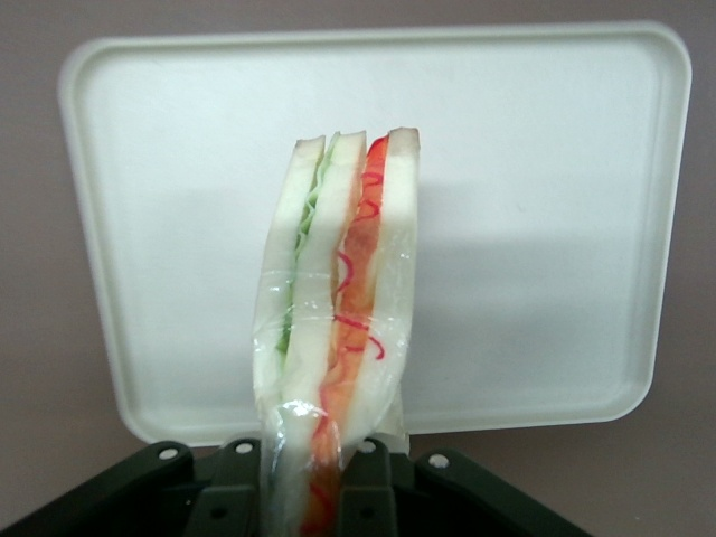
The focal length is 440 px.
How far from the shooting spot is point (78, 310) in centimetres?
29.2

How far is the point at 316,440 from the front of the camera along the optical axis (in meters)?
0.103

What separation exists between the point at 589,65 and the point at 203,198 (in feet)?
0.840

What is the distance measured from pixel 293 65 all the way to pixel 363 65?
4.2 centimetres

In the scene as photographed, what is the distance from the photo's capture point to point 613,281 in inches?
11.85

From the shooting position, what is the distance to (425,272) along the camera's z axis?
0.965 feet

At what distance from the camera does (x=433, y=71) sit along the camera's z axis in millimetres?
265

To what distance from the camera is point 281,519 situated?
0.318 feet

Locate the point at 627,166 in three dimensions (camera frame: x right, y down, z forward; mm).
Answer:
(174, -71, 283)

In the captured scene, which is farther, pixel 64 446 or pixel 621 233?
pixel 64 446

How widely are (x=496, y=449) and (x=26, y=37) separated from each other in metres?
0.410

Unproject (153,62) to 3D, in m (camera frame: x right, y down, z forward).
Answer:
(-0.123, -0.126, 0.257)

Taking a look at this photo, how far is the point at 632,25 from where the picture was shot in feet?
0.863

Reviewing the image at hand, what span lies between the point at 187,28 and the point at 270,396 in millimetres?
241

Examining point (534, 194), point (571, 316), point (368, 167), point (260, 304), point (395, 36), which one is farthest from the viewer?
point (571, 316)

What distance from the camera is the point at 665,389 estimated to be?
0.323m

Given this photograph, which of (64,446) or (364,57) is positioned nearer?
(364,57)

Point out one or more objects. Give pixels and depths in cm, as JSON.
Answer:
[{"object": "sandwich", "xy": [342, 302], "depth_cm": 12.2}, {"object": "tray", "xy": [538, 134], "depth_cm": 27.6}]
